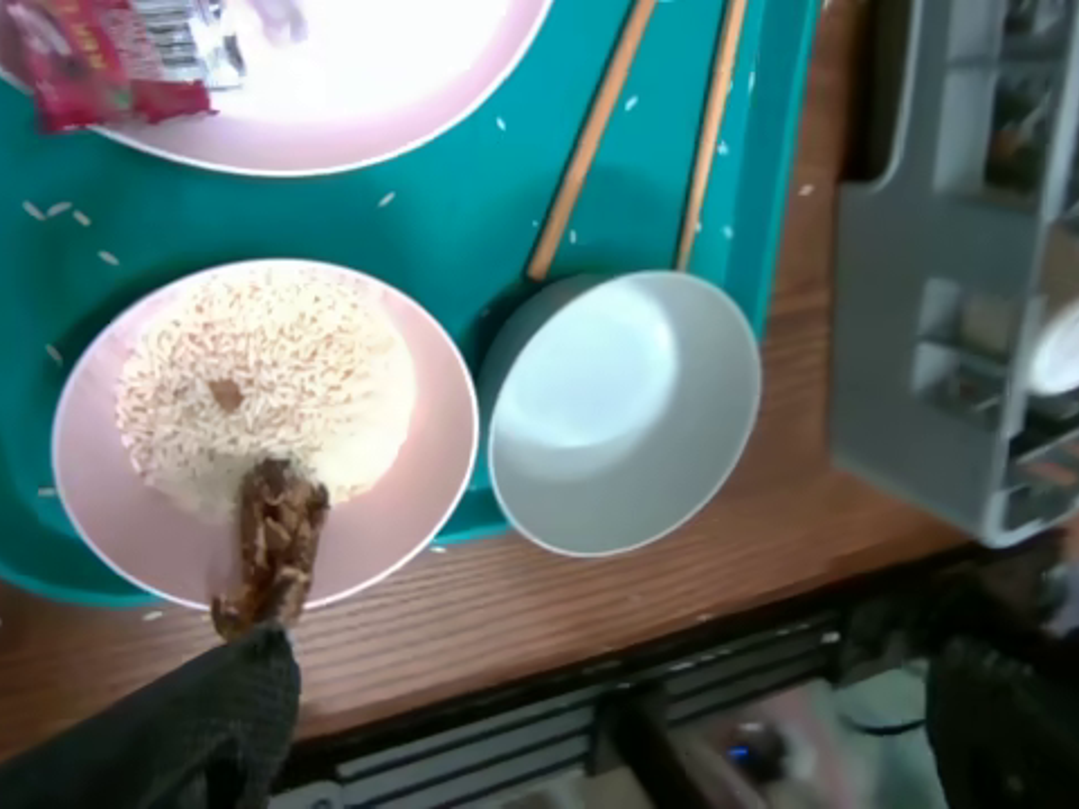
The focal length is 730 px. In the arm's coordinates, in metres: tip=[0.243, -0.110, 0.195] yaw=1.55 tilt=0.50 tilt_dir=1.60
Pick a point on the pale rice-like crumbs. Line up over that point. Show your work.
Pale rice-like crumbs: pixel (255, 394)
Going straight down, the gripper lands at: (344, 298)
Error right in the image ≈ -0.032 m
Error up in the image ≈ -0.029 m
Image right, in the arm's axes = (cos(yaw), sin(yaw)) = (cos(1.55), sin(1.55)) = (0.021, 1.000)
Image up, in the arm's axes = (-sin(yaw), cos(yaw)) = (-1.000, 0.021)
Move = error right × image right + error up × image up = -0.032 × (0.021, 1.000) + (-0.029) × (-1.000, 0.021) = (0.028, -0.033) m
New position = tip + move = (0.243, -0.110) + (0.028, -0.033) = (0.271, -0.143) m
Length of the move = √(0.028² + (-0.033)²) = 0.043 m
Lined up before the move (within 0.02 m)? 0.043 ≥ 0.02, so no
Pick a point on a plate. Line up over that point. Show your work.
Plate: pixel (392, 102)
Going straight down, the gripper lands at: (344, 298)
Error right in the image ≈ 0.025 m
Error up in the image ≈ 0.061 m
Image right, in the arm's axes = (cos(yaw), sin(yaw)) = (cos(1.55), sin(1.55)) = (0.021, 1.000)
Image up, in the arm's axes = (-sin(yaw), cos(yaw)) = (-1.000, 0.021)
Move = error right × image right + error up × image up = 0.025 × (0.021, 1.000) + 0.061 × (-1.000, 0.021) = (-0.060, 0.026) m
New position = tip + move = (0.243, -0.110) + (-0.060, 0.026) = (0.183, -0.084) m
Length of the move = √((-0.060)² + 0.026²) = 0.065 m
Lined up before the move (within 0.02 m)? 0.065 ≥ 0.02, so no
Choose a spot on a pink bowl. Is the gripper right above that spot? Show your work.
Pink bowl: pixel (120, 540)
Going straight down, the gripper lands at: (344, 298)
Error right in the image ≈ -0.078 m
Error up in the image ≈ -0.062 m
Image right, in the arm's axes = (cos(yaw), sin(yaw)) = (cos(1.55), sin(1.55)) = (0.021, 1.000)
Image up, in the arm's axes = (-sin(yaw), cos(yaw)) = (-1.000, 0.021)
Move = error right × image right + error up × image up = -0.078 × (0.021, 1.000) + (-0.062) × (-1.000, 0.021) = (0.060, -0.079) m
New position = tip + move = (0.243, -0.110) + (0.060, -0.079) = (0.303, -0.189) m
Length of the move = √(0.060² + (-0.079)²) = 0.099 m
Lined up (within 0.02 m)? 0.099 ≥ 0.02, so no
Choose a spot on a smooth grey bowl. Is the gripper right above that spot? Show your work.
Smooth grey bowl: pixel (626, 416)
Going straight down, the gripper lands at: (344, 298)
Error right in the image ≈ 0.118 m
Error up in the image ≈ -0.075 m
Image right, in the arm's axes = (cos(yaw), sin(yaw)) = (cos(1.55), sin(1.55)) = (0.021, 1.000)
Image up, in the arm's axes = (-sin(yaw), cos(yaw)) = (-1.000, 0.021)
Move = error right × image right + error up × image up = 0.118 × (0.021, 1.000) + (-0.075) × (-1.000, 0.021) = (0.077, 0.116) m
New position = tip + move = (0.243, -0.110) + (0.077, 0.116) = (0.320, 0.006) m
Length of the move = √(0.077² + 0.116²) = 0.139 m
Lined up (within 0.02 m)? 0.139 ≥ 0.02, so no
